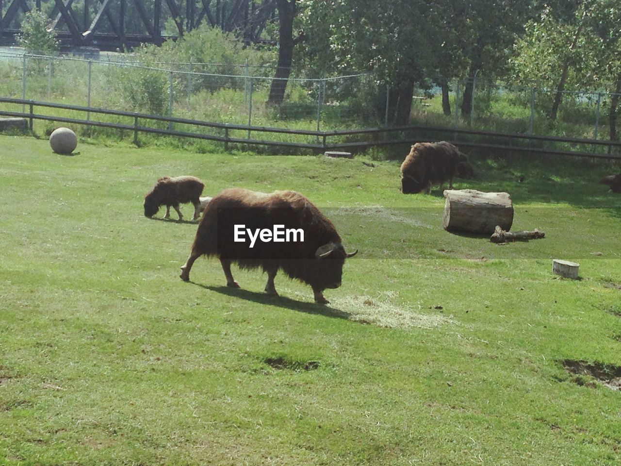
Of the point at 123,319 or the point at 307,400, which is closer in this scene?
the point at 307,400

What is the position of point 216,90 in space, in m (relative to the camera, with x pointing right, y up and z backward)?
(-3.53, 5.37, -31.47)

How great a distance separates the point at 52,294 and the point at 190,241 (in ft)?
18.6

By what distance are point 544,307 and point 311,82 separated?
20.8 m

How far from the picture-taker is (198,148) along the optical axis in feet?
94.7

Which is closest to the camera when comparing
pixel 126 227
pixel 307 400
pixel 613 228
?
pixel 307 400

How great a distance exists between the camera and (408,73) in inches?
1193

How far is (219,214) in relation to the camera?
36.7ft

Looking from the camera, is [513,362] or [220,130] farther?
[220,130]

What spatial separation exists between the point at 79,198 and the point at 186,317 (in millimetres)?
10052

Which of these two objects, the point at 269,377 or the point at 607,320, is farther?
the point at 607,320

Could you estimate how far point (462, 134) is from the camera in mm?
31750

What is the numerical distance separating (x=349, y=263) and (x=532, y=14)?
20888 mm

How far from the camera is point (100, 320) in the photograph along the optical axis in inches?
347

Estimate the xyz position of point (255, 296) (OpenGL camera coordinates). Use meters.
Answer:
(-0.72, -0.84, -11.08)

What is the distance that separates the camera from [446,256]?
53.4ft

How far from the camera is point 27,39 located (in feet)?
161

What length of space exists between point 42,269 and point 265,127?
1895cm

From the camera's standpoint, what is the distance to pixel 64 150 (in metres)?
26.0

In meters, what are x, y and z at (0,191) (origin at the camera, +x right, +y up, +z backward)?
(-6.71, 0.89, -18.12)

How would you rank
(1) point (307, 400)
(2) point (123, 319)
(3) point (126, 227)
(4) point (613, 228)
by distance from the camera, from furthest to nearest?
(4) point (613, 228) → (3) point (126, 227) → (2) point (123, 319) → (1) point (307, 400)

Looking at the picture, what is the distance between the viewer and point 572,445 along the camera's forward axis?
7.63m

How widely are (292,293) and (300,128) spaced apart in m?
18.1
